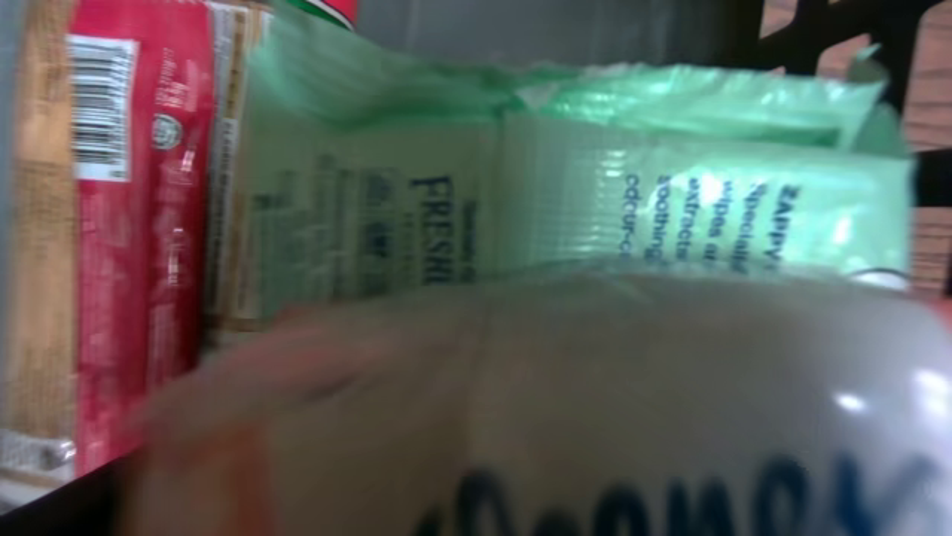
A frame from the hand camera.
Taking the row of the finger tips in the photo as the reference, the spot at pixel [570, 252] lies above it.
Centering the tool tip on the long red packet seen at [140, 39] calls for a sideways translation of 7.6 cm to the left.
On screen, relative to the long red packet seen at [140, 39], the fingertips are lower.
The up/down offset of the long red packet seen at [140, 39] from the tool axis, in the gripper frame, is 7.1 cm up.
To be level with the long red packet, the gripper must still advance 5.0 cm.
